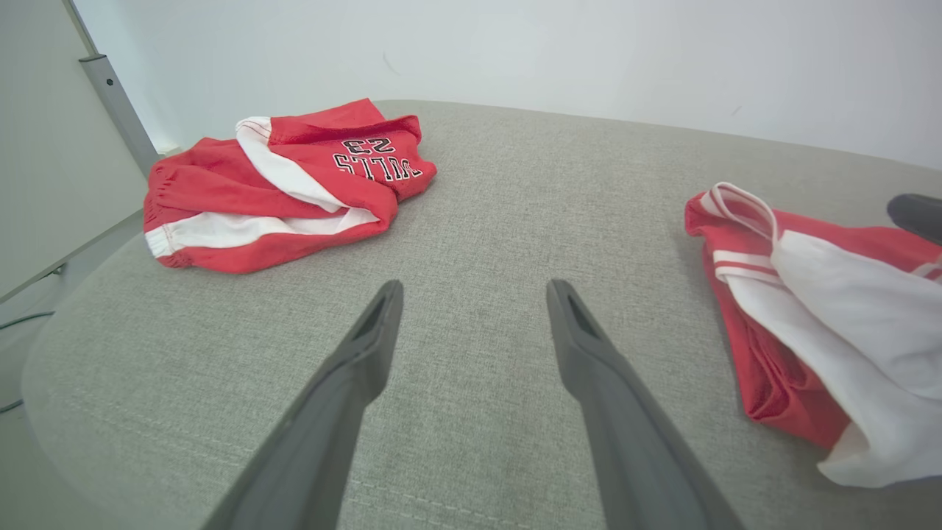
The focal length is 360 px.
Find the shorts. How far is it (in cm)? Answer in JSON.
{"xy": [294, 177], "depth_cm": 23.2}
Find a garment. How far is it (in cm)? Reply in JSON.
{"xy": [744, 352], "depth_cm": 17.6}
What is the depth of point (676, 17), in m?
0.493
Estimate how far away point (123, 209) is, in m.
0.719
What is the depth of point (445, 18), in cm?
55.3
